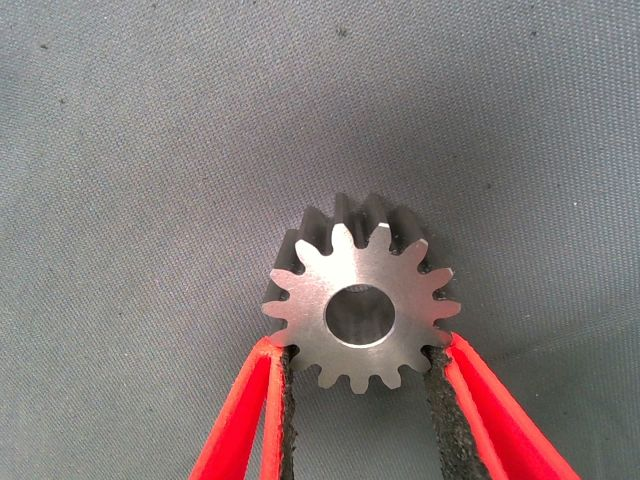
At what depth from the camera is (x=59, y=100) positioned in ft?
0.30

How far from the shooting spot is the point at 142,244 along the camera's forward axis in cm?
10.4

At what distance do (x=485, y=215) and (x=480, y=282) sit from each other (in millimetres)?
19

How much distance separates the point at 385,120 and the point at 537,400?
3.73 inches

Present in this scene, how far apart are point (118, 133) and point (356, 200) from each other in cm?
6.1

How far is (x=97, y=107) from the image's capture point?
0.09 metres

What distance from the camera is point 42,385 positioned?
0.12 metres

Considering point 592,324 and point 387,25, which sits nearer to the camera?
point 387,25

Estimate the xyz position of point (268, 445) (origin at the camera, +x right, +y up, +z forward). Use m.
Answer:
(-0.009, -0.033, 0.063)

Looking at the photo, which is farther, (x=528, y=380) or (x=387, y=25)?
(x=528, y=380)

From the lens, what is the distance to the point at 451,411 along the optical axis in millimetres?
73

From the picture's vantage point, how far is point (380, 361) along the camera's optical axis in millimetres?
83

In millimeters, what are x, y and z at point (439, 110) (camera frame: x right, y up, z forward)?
(27, 32, 89)

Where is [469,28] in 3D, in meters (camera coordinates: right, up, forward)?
(0.032, 0.048, 0.083)

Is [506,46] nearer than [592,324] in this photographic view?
Yes

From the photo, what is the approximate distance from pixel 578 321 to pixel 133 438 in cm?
14.4

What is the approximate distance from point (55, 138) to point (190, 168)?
0.04m

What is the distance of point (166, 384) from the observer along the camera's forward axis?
0.394 feet

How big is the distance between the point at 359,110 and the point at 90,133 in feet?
0.22

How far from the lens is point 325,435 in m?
0.12

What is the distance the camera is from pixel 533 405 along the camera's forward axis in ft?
0.38
